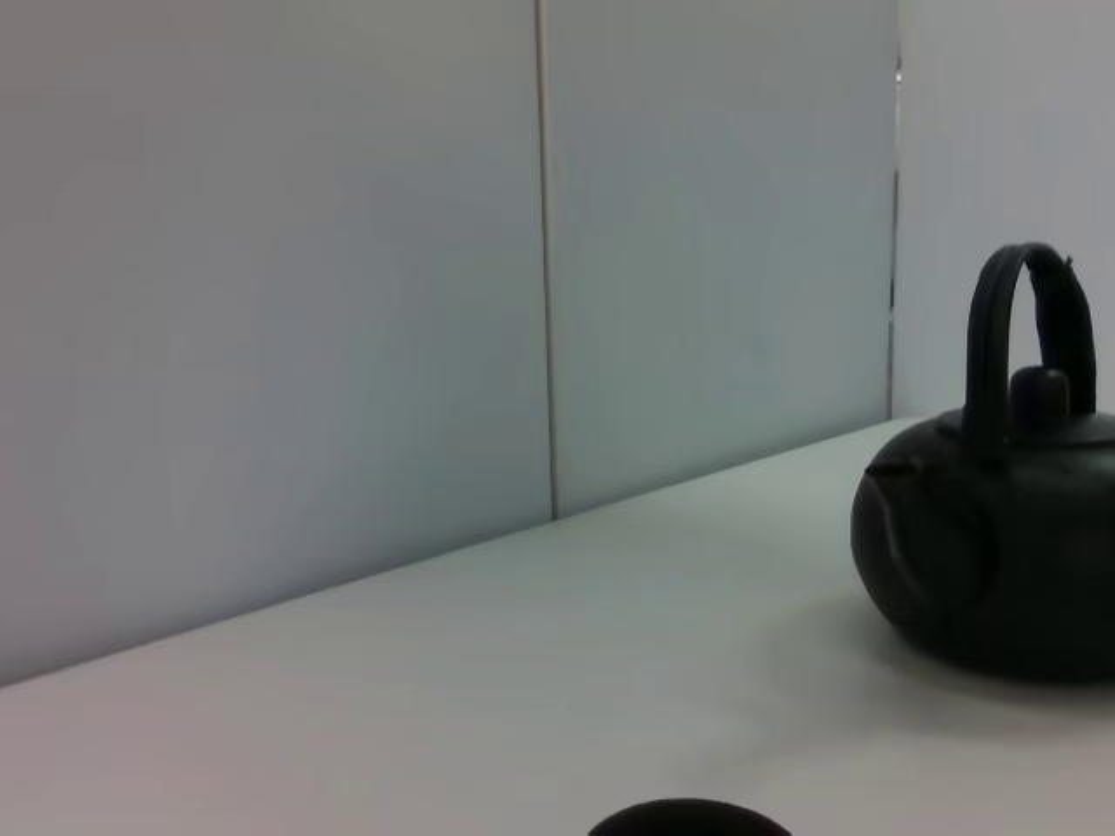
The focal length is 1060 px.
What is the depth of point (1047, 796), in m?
0.31
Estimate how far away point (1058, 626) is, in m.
0.35
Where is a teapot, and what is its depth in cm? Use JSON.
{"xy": [990, 558], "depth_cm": 35.6}
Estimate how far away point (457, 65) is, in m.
0.54
